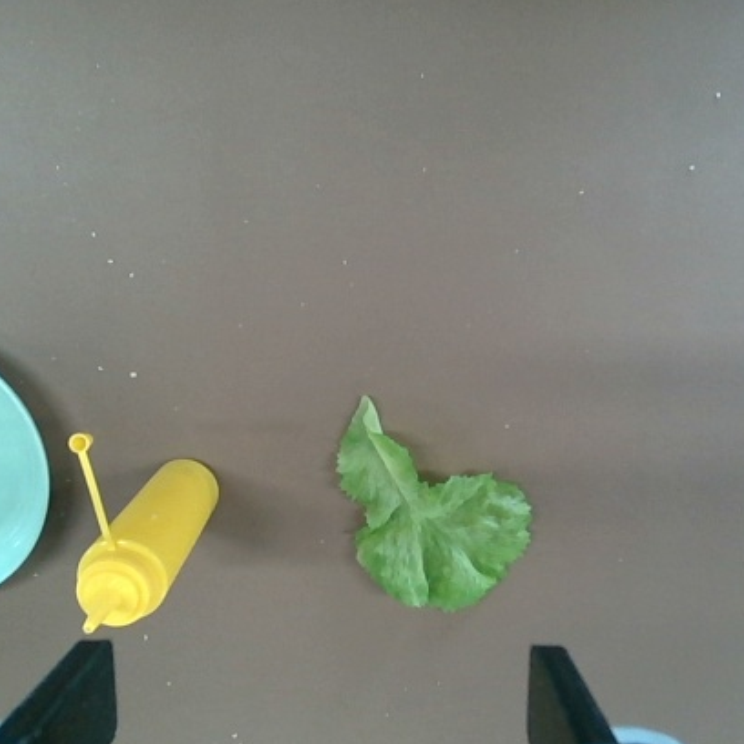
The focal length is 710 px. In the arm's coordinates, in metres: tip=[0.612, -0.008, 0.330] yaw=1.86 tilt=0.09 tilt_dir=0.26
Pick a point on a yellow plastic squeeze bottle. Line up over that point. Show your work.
Yellow plastic squeeze bottle: at (128, 569)
Spot straight below the gripper: (355, 392)
Gap right in the image ≈ -0.113 m
Gap up in the image ≈ -0.061 m
Image right, in the arm's axes = (cos(yaw), sin(yaw)) = (cos(1.86), sin(1.86)) = (-0.285, 0.958)
Image up, in the arm's axes = (-sin(yaw), cos(yaw)) = (-0.958, -0.285)
Move = gap right × image right + gap up × image up = -0.113 × (-0.285, 0.958) + (-0.061) × (-0.958, -0.285) = (0.091, -0.091) m
Goal = tip + move = (0.612, -0.008) + (0.091, -0.091) = (0.703, -0.099) m
Length of the move = √(0.091² + (-0.091)²) = 0.129 m
Lined up to begin with (within 0.02 m)? 0.129 ≥ 0.02, so no
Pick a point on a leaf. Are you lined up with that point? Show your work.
Leaf: at (436, 542)
Spot straight below the gripper: (355, 392)
Gap right in the image ≈ 0.056 m
Gap up in the image ≈ -0.109 m
Image right, in the arm's axes = (cos(yaw), sin(yaw)) = (cos(1.86), sin(1.86)) = (-0.285, 0.958)
Image up, in the arm's axes = (-sin(yaw), cos(yaw)) = (-0.958, -0.285)
Move = gap right × image right + gap up × image up = 0.056 × (-0.285, 0.958) + (-0.109) × (-0.958, -0.285) = (0.088, 0.085) m
Goal = tip + move = (0.612, -0.008) + (0.088, 0.085) = (0.700, 0.077) m
Length of the move = √(0.088² + 0.085²) = 0.122 m
Lined up (within 0.02 m)? 0.122 ≥ 0.02, so no
